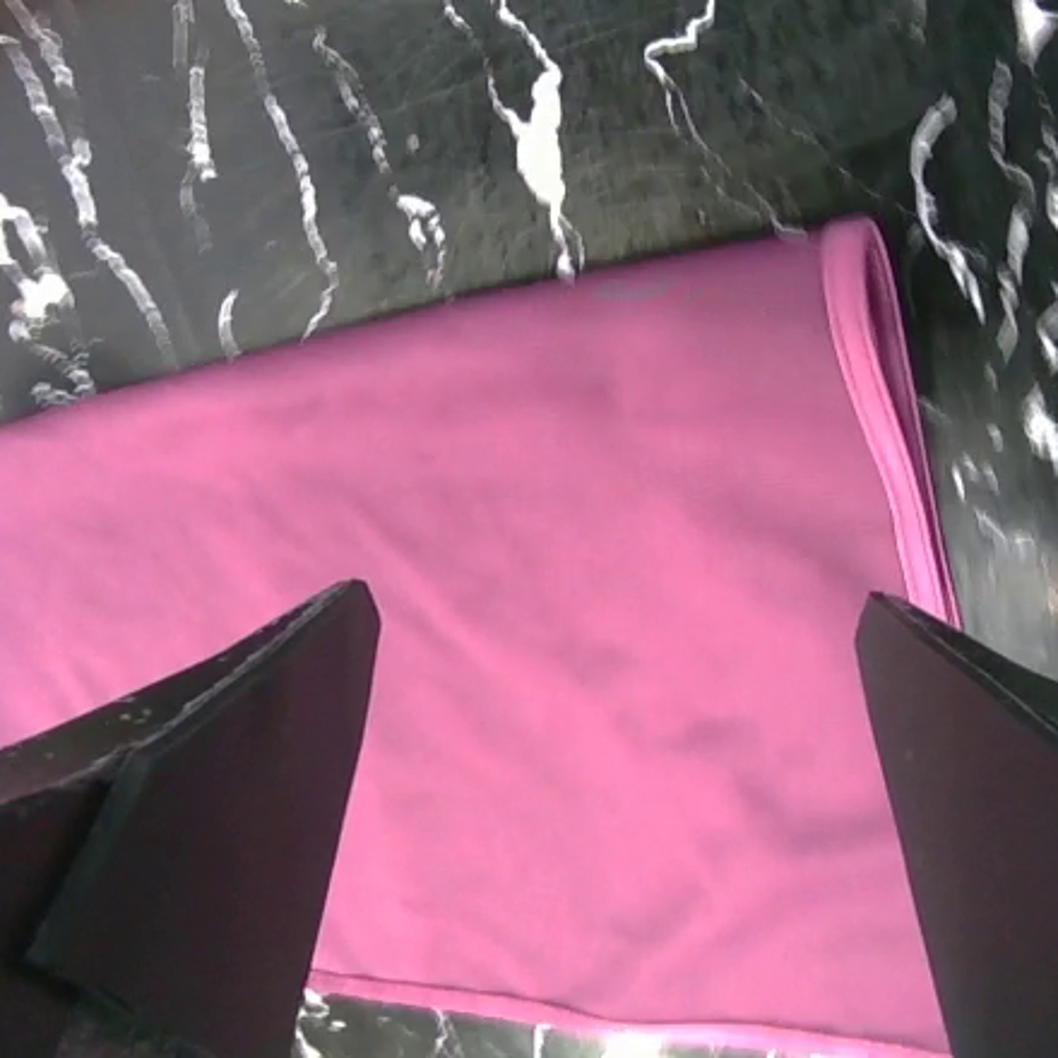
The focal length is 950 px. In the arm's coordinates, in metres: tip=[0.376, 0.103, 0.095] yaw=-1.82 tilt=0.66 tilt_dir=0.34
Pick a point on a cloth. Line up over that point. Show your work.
Cloth: at (621, 494)
Going straight down, the gripper lands at: (748, 467)
Offset right in the image: about -0.032 m
Offset up in the image: about -0.011 m
Image right, in the arm's axes = (cos(yaw), sin(yaw)) = (cos(-1.82), sin(-1.82)) = (-0.247, -0.969)
Image up, in the arm's axes = (-sin(yaw), cos(yaw)) = (0.969, -0.247)
Move = offset right * image right + offset up * image up = -0.032 * (-0.247, -0.969) + (-0.011) * (0.969, -0.247) = (-0.003, 0.034) m
Target = tip + move = (0.376, 0.103) + (-0.003, 0.034) = (0.373, 0.137) m
Length of the move = sqrt((-0.003)^2 + 0.034^2) = 0.034 m
Lined up to begin with (within 0.02 m)? 0.034 >= 0.02, so no
